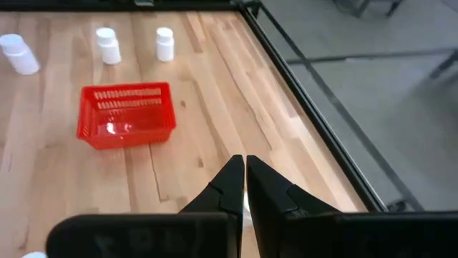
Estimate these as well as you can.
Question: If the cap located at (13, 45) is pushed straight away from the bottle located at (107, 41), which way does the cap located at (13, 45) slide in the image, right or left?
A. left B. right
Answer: A.

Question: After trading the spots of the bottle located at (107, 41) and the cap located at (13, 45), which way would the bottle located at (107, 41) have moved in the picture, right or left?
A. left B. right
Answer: A.

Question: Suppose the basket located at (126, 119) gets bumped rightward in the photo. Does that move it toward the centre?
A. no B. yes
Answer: B.

